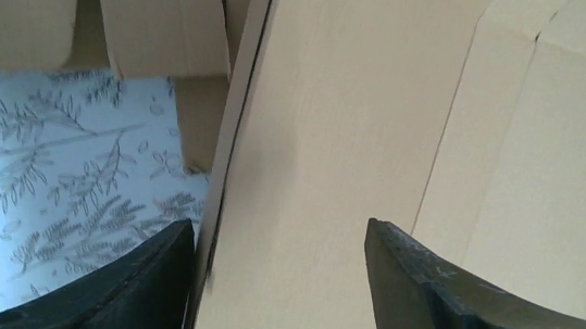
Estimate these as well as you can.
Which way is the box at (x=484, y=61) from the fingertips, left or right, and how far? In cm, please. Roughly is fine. right by 11 centimetres
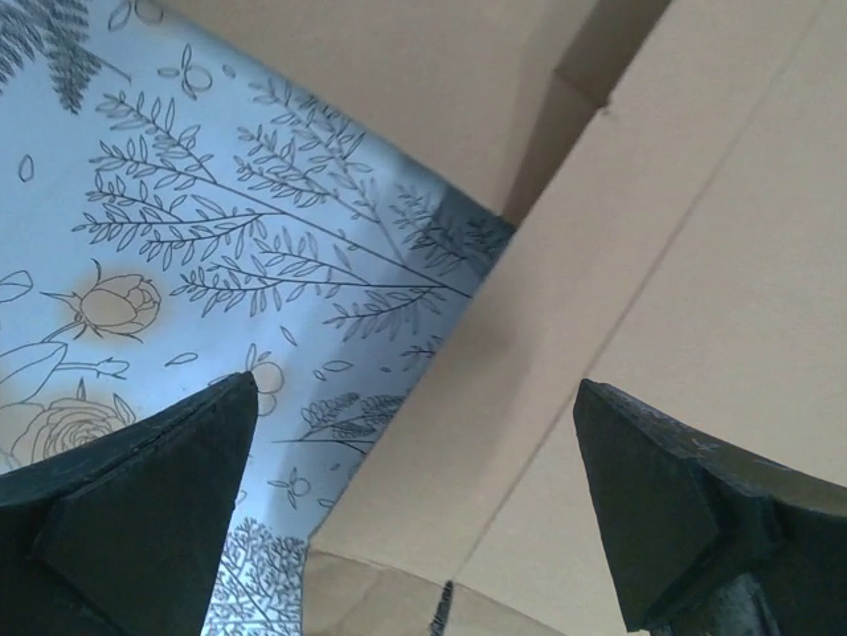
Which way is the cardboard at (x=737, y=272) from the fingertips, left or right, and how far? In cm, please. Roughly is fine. right by 12 centimetres
